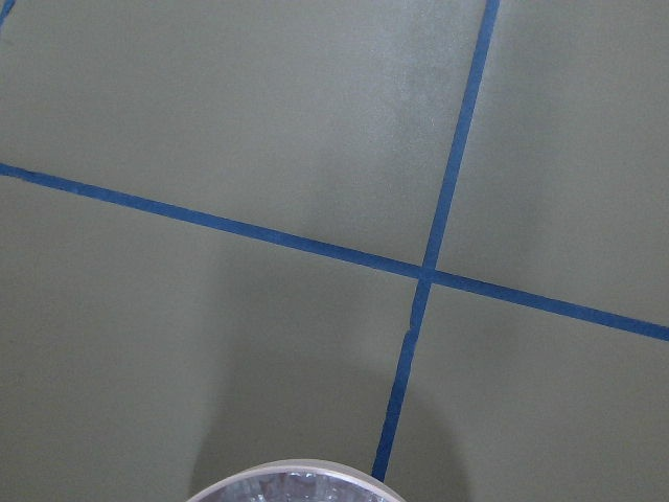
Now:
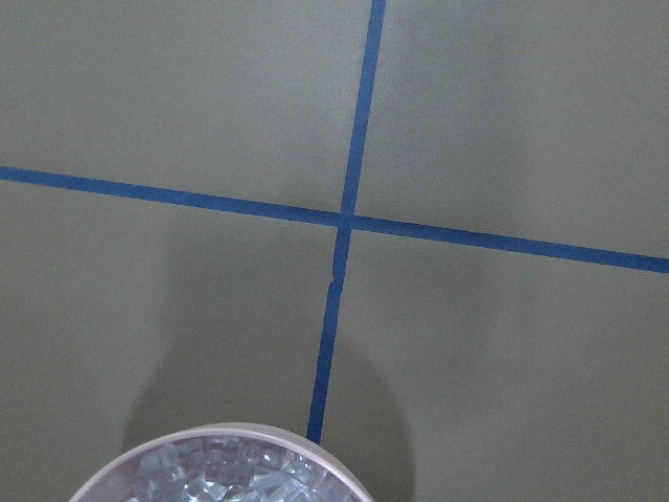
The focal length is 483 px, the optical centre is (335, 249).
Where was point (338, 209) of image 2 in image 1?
[420, 263]
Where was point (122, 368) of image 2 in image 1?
[202, 391]
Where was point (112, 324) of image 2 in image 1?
[197, 348]
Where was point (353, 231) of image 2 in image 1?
[433, 285]
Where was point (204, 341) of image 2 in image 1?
[281, 374]
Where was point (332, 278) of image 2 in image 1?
[409, 328]
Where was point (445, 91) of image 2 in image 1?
[532, 162]
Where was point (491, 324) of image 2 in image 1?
[559, 389]
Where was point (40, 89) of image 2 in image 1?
[154, 122]
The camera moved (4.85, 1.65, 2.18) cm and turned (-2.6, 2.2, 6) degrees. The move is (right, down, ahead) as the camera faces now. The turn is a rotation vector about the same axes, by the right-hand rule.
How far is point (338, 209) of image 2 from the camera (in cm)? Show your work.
Match in image 1: (420, 263)
Lens distortion: small
Without the rotation = (420, 263) rotated by (2.6, -2.2, -6) degrees = (401, 233)
Disparity in x = 401 - 338 = 63 px
Pixels from centre = 401 - 335 = 66 px
Depth = (focal length * move right - pixels from centre * move ahead) / disparity = (483 * 4.85 - 66 * 2.18) / 63 = (2342.55 - 143.88) / 63 = 2198.67 / 63 = 34.9 cm
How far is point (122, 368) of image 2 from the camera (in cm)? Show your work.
Match in image 1: (202, 391)
Lens distortion: small
Without the rotation = (202, 391) rotated by (2.6, -2.2, -6) degrees = (198, 383)
Disparity in x = 198 - 122 = 76 px
Pixels from centre = 198 - 335 = -137 px
Depth = (focal length * move right - pixels from centre * move ahead) / disparity = (483 * 4.85 - (-137) * 2.18) / 76 = (2342.55 - (-298.66)) / 76 = 2641.21 / 76 = 34.8 cm
